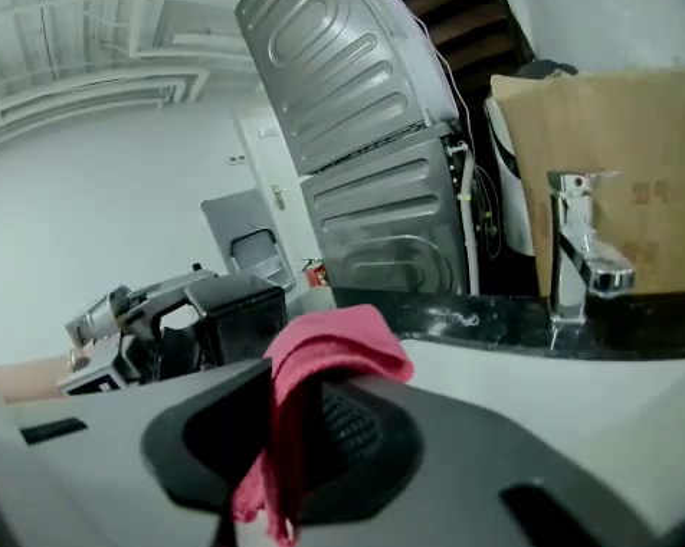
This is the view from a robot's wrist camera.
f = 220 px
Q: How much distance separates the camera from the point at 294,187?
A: 2.50 m
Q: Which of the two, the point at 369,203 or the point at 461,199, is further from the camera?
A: the point at 369,203
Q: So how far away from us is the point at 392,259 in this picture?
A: 0.69 m
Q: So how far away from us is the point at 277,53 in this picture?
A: 0.51 m
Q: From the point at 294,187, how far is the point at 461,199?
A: 2.33 m
